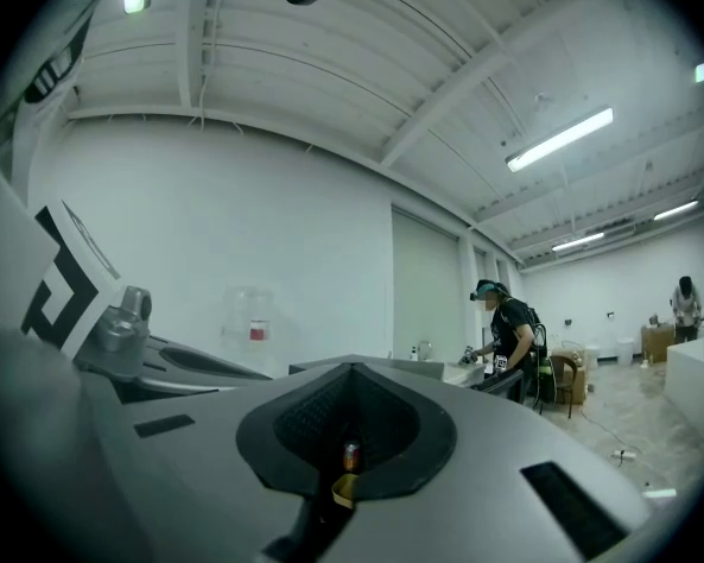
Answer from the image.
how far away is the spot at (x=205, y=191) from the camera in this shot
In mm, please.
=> I'd estimate 974 millimetres.
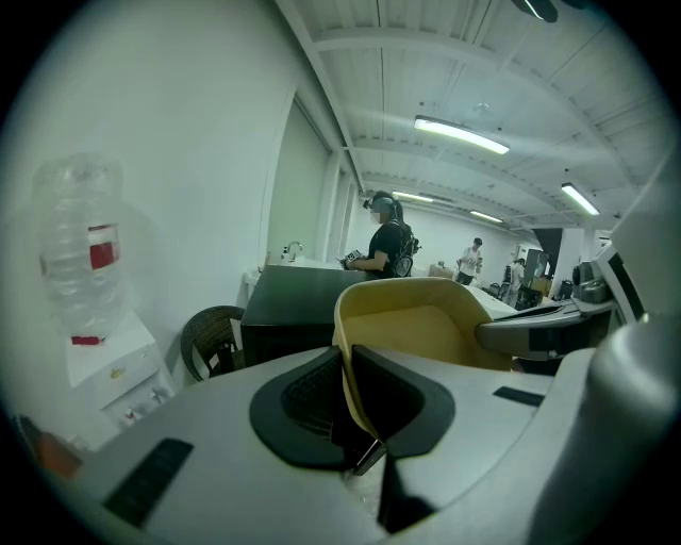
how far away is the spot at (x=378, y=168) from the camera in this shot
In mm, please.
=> I'd estimate 3395 millimetres.
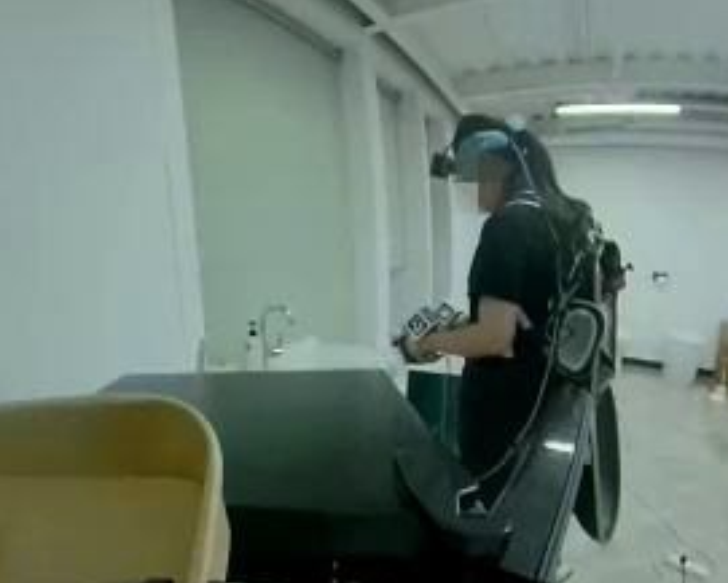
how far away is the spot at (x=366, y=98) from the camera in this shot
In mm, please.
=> I'd estimate 2615 millimetres.
